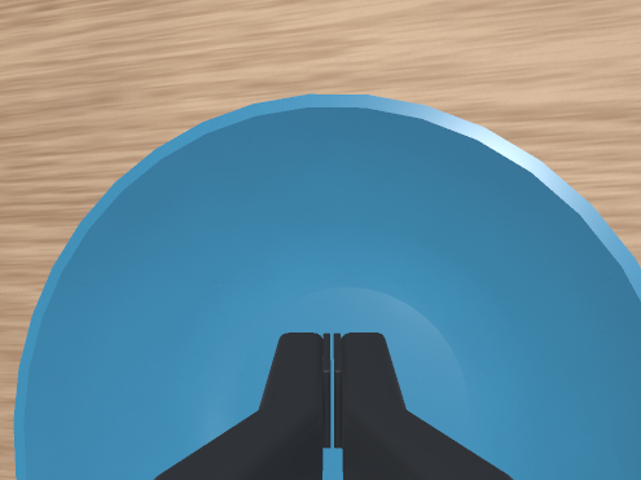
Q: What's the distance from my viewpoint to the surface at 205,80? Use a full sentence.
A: The distance from the camera to the surface at 205,80 is 19.5 centimeters.
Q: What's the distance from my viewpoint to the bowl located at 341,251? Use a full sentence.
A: The distance from the camera to the bowl located at 341,251 is 17.5 centimeters.
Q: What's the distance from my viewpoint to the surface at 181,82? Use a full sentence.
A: The distance from the camera to the surface at 181,82 is 19.8 centimeters.
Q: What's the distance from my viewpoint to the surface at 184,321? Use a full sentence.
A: The distance from the camera to the surface at 184,321 is 17.9 centimeters.
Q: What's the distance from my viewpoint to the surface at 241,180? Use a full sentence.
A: The distance from the camera to the surface at 241,180 is 16.3 centimeters.
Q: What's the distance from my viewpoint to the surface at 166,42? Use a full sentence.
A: The distance from the camera to the surface at 166,42 is 20.0 centimeters.
